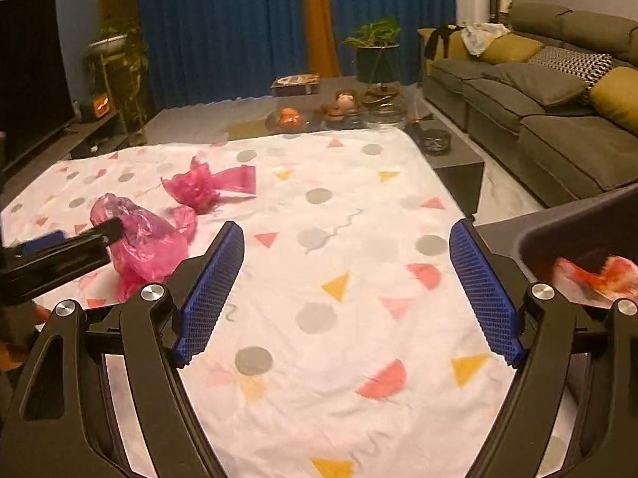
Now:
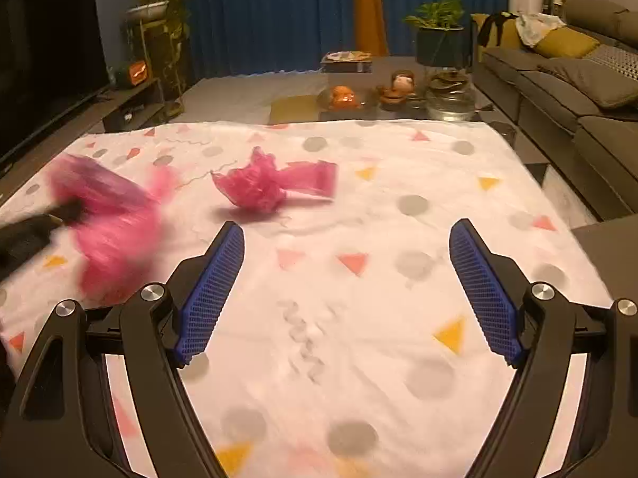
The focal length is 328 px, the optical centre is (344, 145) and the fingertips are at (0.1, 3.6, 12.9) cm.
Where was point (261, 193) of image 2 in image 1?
[198, 192]
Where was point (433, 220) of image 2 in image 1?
[333, 206]
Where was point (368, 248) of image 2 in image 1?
[278, 228]
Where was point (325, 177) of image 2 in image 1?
[246, 177]
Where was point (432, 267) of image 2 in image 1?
[327, 239]
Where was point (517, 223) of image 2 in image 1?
[408, 204]
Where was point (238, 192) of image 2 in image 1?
[180, 192]
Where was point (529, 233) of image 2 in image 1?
[417, 212]
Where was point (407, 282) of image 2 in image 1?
[306, 250]
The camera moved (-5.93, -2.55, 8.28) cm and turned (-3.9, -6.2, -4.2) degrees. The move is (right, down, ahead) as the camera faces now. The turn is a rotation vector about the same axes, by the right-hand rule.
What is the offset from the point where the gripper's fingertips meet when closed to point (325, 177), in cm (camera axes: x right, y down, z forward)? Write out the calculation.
Same point in image 1: (246, 177)
Lens distortion: too large to triangulate
Estimated depth ≈ 31.9 cm
Right of the camera = (x − centre x) × depth / focal length = (325 − 344) × 31.9 / 328 = -1.8 cm
Down from the camera = (y − centre y) × depth / focal length = (177 − 145) × 31.9 / 328 = 3.1 cm
Offset = (right, down, depth) − fingertips = (-1.8, 3.1, 31.9) − (0.1, 3.6, 12.9) = (-1.9, -0.5, 19.0) cm
Between the fingers? no
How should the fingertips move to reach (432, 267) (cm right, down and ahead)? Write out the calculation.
Same point in image 1: (327, 239)
Lens distortion: too large to triangulate
Estimated depth ≈ 24.4 cm
Right of the camera ≈ 7.1 cm
Down from the camera ≈ 9.8 cm
Offset = (right, down, depth) − fingertips = (7.1, 9.8, 24.4) − (0.1, 3.6, 12.9) = (7.0, 6.2, 11.5) cm
Between the fingers? no
